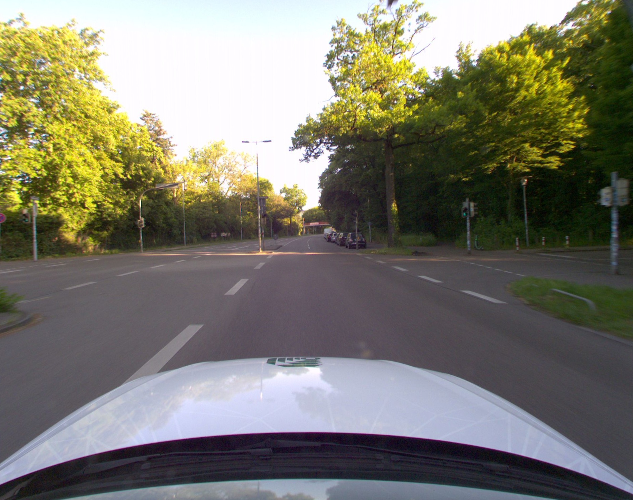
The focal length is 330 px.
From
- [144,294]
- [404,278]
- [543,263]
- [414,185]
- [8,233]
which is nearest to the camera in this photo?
[144,294]

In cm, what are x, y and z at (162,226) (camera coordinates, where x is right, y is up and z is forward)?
(-1841, 278, 3751)

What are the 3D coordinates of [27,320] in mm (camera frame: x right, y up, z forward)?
(-5208, -1254, 5558)

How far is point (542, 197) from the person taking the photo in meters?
32.3

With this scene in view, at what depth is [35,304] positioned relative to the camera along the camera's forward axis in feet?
23.3

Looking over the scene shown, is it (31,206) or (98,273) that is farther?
(31,206)

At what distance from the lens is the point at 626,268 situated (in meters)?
12.8

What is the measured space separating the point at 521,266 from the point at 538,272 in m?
1.63

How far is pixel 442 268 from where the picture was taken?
1357 centimetres

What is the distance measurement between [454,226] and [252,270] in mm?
30444

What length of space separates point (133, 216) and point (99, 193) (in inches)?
298

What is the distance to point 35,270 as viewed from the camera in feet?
45.5

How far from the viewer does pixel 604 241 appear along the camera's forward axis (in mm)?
22367

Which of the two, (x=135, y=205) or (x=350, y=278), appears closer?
(x=350, y=278)

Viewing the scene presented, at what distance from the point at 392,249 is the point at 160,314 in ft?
62.4

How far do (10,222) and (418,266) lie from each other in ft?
84.1

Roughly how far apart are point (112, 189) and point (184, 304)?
81.5 feet

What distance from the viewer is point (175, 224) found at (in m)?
39.5

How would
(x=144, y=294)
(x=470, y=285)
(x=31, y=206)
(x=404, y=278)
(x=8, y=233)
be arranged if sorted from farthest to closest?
(x=31, y=206), (x=8, y=233), (x=404, y=278), (x=470, y=285), (x=144, y=294)

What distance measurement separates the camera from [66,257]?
70.6 ft

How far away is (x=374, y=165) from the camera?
37.7 metres

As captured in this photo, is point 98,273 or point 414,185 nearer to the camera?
point 98,273

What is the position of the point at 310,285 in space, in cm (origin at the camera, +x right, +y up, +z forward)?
(-24, -101, 977)
